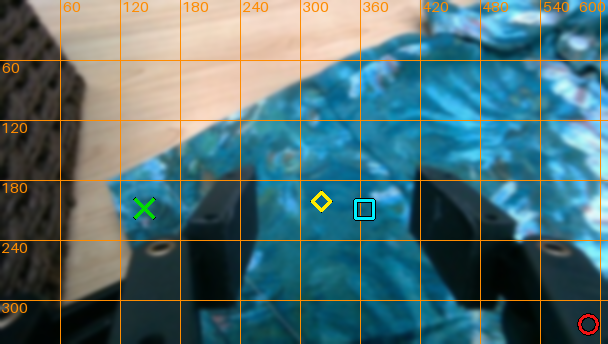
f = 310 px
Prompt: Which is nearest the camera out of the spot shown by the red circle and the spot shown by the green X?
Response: The spot shown by the red circle.

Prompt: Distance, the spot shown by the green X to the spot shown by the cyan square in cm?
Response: 9.8 centimetres.

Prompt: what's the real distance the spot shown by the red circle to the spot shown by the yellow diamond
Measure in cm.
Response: 10.4 centimetres.

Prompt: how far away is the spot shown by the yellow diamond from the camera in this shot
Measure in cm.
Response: 14.4 centimetres.

